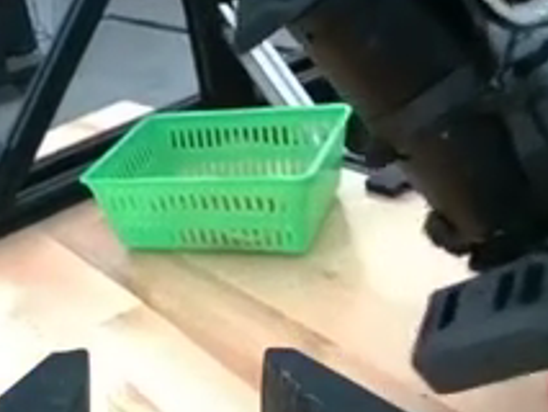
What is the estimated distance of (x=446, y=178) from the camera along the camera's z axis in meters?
0.32

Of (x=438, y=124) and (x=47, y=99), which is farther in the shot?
(x=47, y=99)

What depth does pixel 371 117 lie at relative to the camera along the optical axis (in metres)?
0.32

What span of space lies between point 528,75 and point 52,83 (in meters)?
0.38

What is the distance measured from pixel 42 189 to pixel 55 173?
0.05 metres

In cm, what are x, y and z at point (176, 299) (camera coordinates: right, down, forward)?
(-5.8, 5.5, 48.4)

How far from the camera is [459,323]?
0.975 feet

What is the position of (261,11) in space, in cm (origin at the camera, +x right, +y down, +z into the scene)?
(-0.6, -7.1, 31.5)

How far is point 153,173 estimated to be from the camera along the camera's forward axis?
59.9 cm

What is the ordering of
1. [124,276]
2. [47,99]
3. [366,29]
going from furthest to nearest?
[47,99], [124,276], [366,29]

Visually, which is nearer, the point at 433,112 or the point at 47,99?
the point at 433,112

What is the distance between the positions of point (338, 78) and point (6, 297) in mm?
295

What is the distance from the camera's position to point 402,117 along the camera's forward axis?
12.38 inches

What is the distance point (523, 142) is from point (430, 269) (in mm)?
172

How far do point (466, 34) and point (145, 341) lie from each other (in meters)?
0.23

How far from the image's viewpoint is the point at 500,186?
1.057 feet

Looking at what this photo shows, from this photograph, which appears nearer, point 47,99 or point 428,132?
point 428,132

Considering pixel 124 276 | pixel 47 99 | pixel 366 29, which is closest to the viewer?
pixel 366 29

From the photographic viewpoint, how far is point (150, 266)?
20.58 inches

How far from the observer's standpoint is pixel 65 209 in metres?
0.62

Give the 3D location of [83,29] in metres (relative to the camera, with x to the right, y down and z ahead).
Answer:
(-0.139, -0.129, 0.600)

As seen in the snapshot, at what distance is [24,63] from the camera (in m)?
3.55

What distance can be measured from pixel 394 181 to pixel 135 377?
0.759 feet
